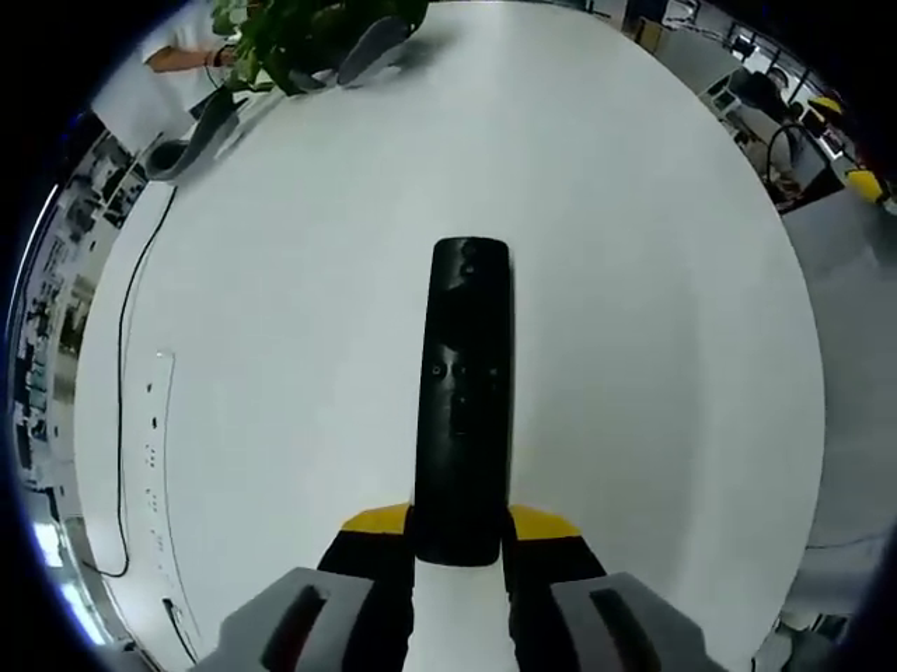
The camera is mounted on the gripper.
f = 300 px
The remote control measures 3.7 cm across.
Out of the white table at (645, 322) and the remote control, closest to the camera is the remote control.
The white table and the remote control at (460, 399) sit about 10.5 cm from each other.
